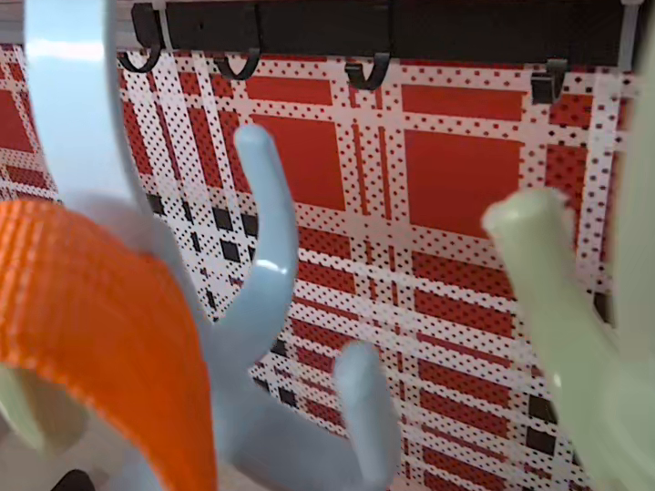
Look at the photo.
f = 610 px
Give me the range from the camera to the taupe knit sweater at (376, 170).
I don't see any taupe knit sweater in this image.
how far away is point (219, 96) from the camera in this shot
From where the picture was taken, point (219, 96) is about 452 millimeters away.
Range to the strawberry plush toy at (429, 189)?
I don't see the strawberry plush toy anywhere in the frame.
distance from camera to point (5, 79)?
Seen from the camera, point (5, 79) lies at a depth of 552 millimeters.
